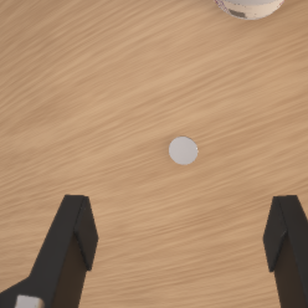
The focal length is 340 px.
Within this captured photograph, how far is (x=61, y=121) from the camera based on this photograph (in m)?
0.251

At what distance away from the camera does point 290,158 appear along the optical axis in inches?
8.37

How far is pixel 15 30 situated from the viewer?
238 millimetres

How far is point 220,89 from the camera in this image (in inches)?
8.33

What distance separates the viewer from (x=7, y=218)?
0.301 meters

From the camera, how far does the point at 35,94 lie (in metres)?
0.250

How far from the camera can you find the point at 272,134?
0.211m

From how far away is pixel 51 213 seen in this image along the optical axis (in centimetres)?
28.2

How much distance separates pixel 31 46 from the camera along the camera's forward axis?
0.781 feet
